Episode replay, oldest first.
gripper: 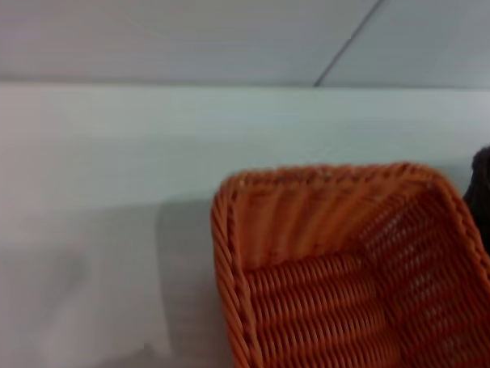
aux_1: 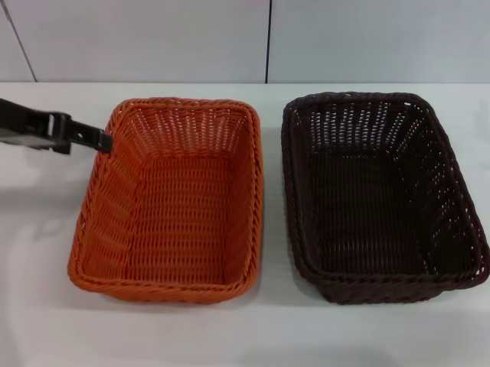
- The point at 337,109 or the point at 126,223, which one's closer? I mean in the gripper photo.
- The point at 126,223
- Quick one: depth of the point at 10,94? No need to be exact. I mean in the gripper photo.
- ~39 cm
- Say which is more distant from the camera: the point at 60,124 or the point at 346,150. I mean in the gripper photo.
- The point at 346,150
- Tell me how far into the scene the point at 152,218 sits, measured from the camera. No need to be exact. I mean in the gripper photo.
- ~38 cm
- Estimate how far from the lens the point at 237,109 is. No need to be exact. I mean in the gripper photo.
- ~48 cm
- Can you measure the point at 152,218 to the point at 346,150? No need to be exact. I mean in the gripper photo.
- ~23 cm
